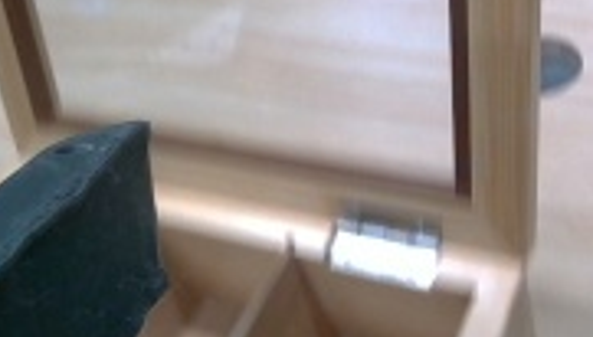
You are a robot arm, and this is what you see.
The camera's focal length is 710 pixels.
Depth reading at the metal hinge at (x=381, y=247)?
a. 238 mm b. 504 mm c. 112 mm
a.
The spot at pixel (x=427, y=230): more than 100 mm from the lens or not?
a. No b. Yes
b.
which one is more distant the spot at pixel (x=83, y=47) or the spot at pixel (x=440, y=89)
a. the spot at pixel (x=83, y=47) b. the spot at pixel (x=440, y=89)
a.
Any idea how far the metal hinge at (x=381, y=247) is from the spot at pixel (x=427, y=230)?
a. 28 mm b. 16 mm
b.
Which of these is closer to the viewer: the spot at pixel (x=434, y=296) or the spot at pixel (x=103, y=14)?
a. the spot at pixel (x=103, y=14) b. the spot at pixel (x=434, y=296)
b.
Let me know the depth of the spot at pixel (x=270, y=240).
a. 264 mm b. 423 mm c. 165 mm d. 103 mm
a.
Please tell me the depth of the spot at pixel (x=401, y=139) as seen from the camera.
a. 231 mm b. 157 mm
a.
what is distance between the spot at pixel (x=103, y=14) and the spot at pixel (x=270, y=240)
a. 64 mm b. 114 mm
b.
